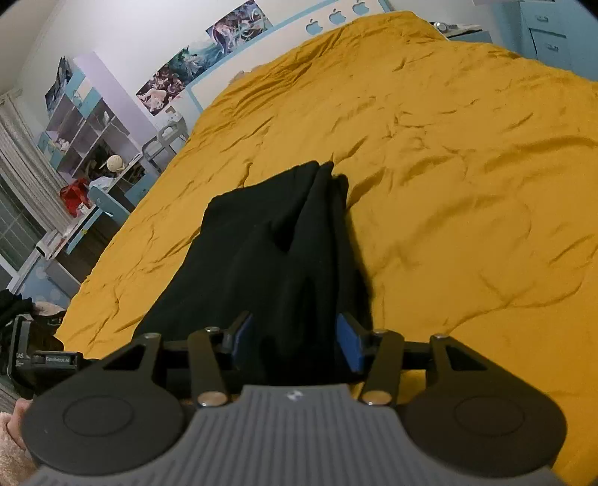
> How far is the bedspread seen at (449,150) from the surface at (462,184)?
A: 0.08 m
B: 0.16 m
A: 0.08 m
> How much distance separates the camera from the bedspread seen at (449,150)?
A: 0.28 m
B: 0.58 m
A: 0.28 m
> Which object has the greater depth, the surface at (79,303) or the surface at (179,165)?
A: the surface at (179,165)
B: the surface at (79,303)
A: the surface at (179,165)
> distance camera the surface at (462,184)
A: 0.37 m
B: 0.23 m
B: 0.23 m
